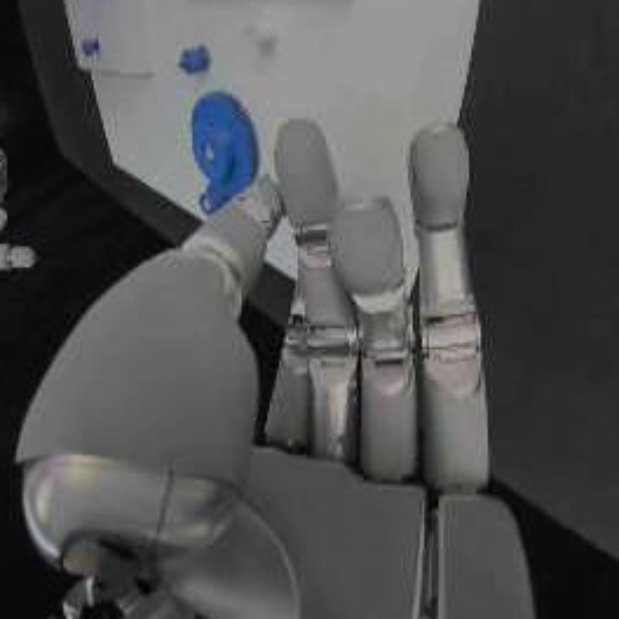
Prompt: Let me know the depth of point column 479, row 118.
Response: 4.8 in

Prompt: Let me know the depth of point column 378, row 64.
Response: 5.1 in

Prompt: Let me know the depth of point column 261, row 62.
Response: 6.2 in

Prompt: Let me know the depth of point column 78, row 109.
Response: 13.6 in

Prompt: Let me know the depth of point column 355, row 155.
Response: 6.4 in

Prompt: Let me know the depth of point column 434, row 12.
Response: 4.1 in

